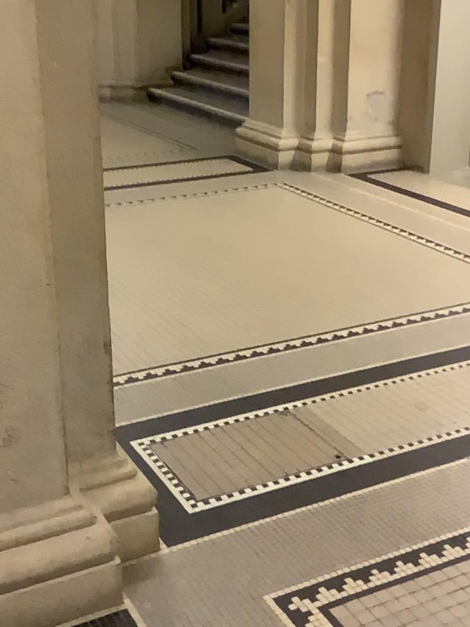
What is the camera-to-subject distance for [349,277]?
4761mm

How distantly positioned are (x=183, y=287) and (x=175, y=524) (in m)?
2.02

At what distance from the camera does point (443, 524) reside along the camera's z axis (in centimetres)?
277

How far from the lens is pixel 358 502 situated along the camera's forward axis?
2.89 metres

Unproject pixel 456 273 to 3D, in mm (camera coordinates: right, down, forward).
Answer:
(1125, -204, 4819)

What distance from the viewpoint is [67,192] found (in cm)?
227

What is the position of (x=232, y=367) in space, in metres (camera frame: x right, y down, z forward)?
(-0.01, 0.21, 3.78)

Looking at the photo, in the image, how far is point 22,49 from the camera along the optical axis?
2069 mm

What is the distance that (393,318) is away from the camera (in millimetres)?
4292

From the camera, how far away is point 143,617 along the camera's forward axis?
238cm

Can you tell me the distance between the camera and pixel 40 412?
7.54ft

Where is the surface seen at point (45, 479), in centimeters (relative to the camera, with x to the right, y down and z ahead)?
(-46, 40, 236)

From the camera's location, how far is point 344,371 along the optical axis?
12.3ft
